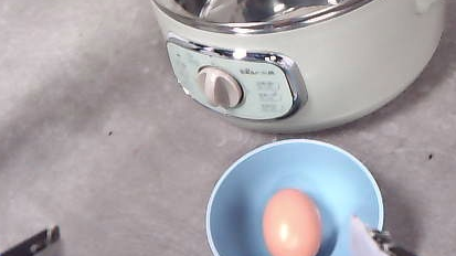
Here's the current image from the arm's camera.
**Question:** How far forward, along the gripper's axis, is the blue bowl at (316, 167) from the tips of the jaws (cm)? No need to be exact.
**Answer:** That'd be 23 centimetres.

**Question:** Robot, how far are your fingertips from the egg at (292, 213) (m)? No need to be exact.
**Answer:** Around 0.23 metres, I'd say.

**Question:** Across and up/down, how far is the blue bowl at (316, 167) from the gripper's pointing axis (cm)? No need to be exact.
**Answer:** You'd move 8 centimetres right and 8 centimetres down.

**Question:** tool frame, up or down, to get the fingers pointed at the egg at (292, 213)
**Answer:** The gripper should go down.

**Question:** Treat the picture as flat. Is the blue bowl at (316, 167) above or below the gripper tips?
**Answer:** In the picture, the blue bowl at (316, 167) is above the gripper tips.

